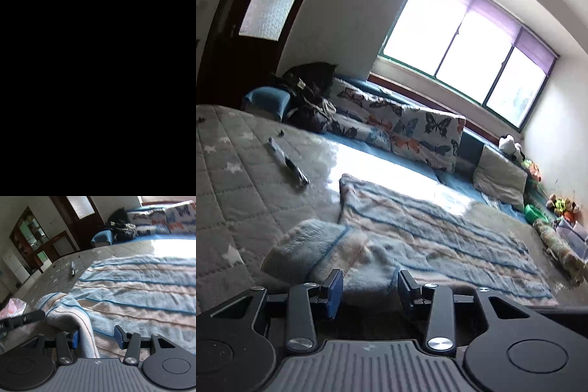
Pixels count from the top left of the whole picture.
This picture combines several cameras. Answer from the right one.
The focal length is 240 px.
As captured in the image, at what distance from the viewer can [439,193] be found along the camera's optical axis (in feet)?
1.70

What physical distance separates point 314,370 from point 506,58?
3308 millimetres

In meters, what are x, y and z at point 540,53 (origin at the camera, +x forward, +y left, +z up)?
(2.279, -2.004, 1.910)

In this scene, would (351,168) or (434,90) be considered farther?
(434,90)

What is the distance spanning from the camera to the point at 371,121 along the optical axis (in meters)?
1.75

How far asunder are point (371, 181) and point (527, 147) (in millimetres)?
2946

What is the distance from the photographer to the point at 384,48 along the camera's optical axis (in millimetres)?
2330

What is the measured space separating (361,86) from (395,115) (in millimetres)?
368

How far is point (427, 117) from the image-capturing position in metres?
1.83

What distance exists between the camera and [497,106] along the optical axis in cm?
272.6

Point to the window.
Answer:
[465,48]

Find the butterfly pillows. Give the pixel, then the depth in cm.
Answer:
[420, 132], 185.1 cm

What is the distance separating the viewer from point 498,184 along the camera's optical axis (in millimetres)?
2047

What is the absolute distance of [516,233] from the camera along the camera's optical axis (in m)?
0.55

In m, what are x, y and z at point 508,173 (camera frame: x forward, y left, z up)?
(2.057, -1.105, 0.223)

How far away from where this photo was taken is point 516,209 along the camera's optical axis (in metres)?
1.95

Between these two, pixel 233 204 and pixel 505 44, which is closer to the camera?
pixel 233 204

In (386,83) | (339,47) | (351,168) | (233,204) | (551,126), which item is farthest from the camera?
(551,126)

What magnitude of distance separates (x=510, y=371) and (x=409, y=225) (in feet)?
1.01
